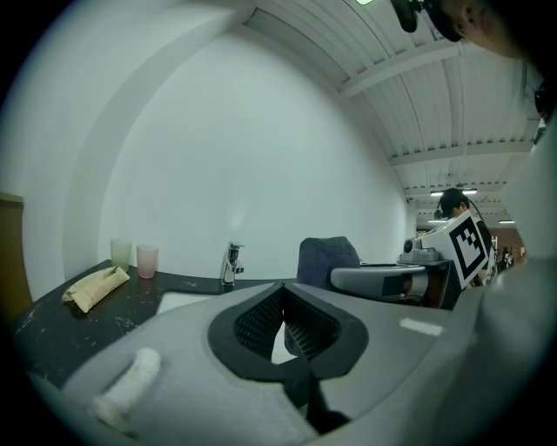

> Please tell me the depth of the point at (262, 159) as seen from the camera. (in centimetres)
60.9
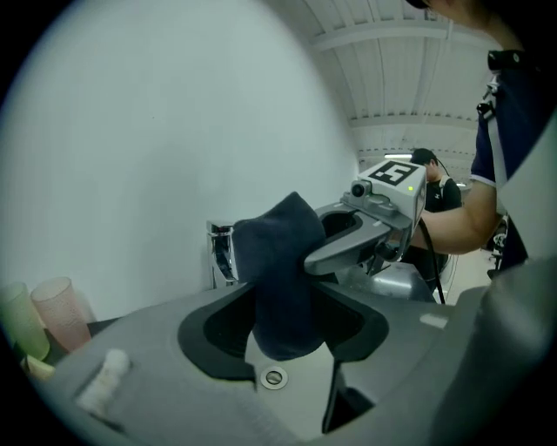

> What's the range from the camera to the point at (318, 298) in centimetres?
7.8
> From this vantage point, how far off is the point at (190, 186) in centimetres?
24.0
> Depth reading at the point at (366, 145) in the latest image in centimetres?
290.6
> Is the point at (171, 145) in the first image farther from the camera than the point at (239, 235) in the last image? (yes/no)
Yes.
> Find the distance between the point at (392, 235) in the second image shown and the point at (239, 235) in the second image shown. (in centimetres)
16.0
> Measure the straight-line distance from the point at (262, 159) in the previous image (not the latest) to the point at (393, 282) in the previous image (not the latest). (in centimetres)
65.7
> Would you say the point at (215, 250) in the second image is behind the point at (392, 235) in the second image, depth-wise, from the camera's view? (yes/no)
Yes.
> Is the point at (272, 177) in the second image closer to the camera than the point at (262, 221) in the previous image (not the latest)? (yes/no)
Yes.
